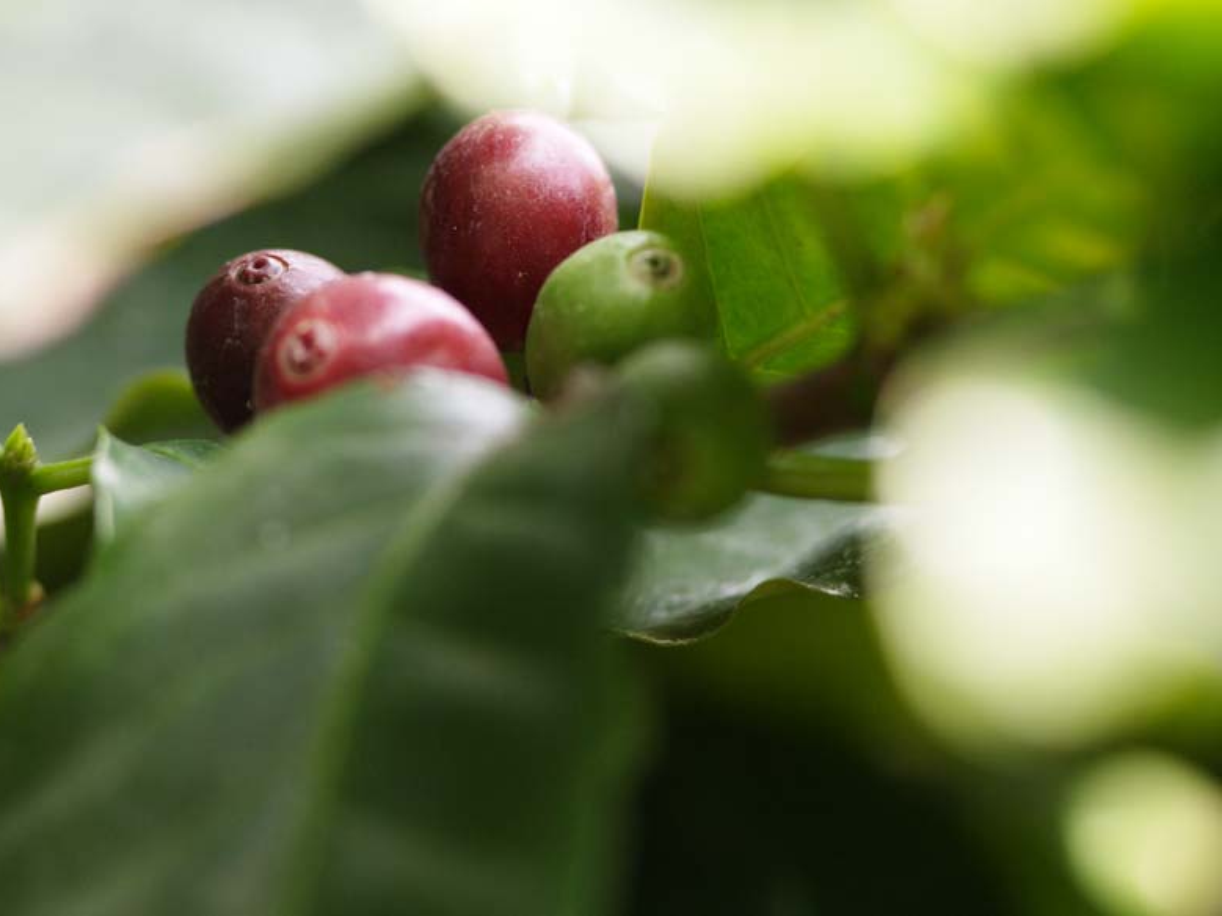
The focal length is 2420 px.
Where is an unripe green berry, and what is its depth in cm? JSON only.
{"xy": [614, 306], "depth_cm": 15.4}
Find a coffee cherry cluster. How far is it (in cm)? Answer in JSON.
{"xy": [474, 295], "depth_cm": 17.5}
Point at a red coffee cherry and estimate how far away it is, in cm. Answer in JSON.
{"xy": [367, 338], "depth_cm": 15.0}
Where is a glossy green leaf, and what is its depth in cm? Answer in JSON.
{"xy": [18, 71], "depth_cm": 12.1}
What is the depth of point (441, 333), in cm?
15.2
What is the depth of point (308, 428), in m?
0.138
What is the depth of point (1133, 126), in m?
0.126
